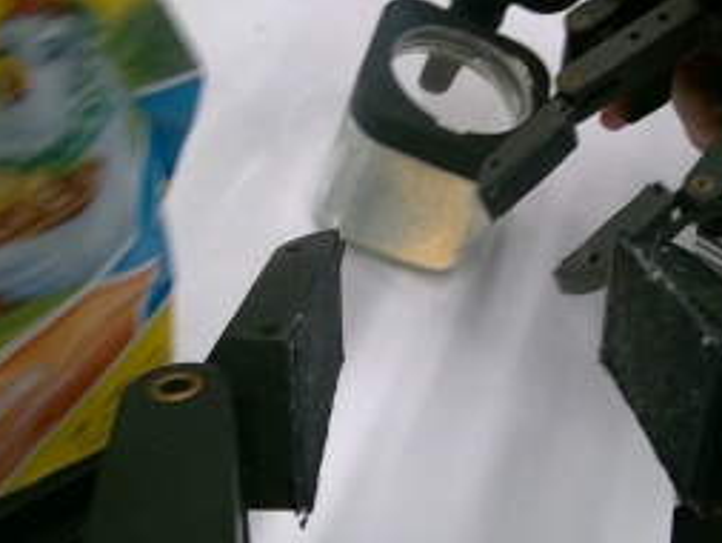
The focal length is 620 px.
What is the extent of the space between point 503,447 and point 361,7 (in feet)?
0.864

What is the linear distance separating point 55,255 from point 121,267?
0.015 meters

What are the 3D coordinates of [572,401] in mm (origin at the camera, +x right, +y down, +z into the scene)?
(95, 58, 271)

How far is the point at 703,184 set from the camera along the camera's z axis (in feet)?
0.547

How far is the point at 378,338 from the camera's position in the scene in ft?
0.855

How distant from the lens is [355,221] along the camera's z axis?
0.864 feet

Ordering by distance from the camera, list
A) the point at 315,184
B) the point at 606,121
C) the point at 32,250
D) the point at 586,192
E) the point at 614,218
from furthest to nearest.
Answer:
the point at 586,192, the point at 315,184, the point at 606,121, the point at 614,218, the point at 32,250

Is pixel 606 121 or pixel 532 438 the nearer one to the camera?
pixel 606 121

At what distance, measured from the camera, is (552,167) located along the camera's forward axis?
20.9 centimetres

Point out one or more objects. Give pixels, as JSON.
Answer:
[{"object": "glass jar", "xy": [423, 144]}]

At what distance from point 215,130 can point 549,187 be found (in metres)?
0.177

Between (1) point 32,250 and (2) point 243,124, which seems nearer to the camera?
(1) point 32,250

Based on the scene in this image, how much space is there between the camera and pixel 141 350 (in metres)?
0.133

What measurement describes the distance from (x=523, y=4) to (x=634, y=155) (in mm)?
160

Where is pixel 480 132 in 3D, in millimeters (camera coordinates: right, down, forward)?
(43, -49, 217)

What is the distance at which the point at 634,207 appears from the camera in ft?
0.555

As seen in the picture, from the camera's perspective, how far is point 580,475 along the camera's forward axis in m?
0.254

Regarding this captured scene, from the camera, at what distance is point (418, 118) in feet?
0.702
